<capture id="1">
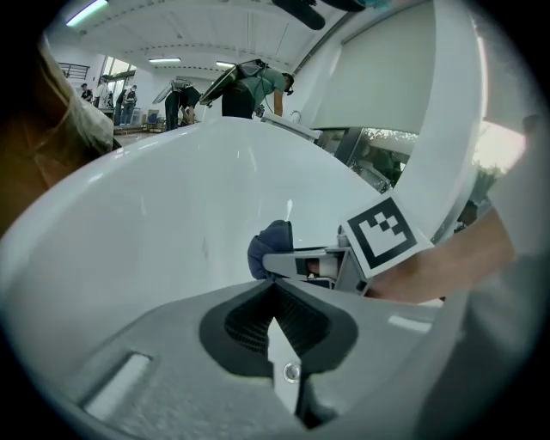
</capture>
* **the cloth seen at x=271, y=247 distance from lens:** 194 mm
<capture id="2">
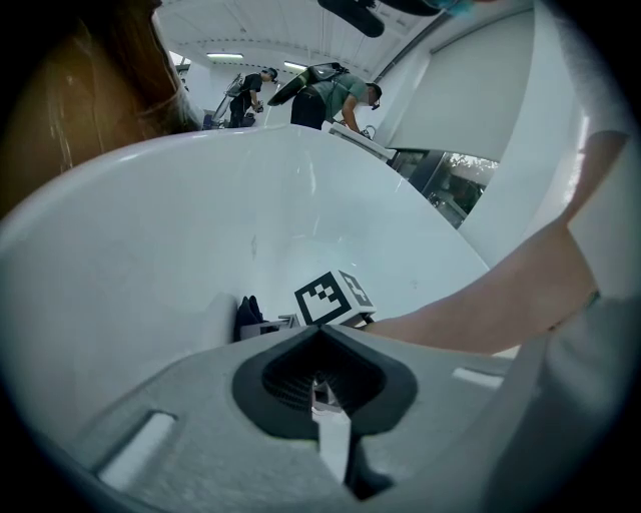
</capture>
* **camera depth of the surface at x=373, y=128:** 1219 mm
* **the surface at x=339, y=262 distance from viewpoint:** 759 mm
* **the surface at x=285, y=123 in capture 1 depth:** 903 mm
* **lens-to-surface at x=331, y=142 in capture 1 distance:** 1402 mm
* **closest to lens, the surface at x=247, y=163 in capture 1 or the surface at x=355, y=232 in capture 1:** the surface at x=355, y=232 in capture 1
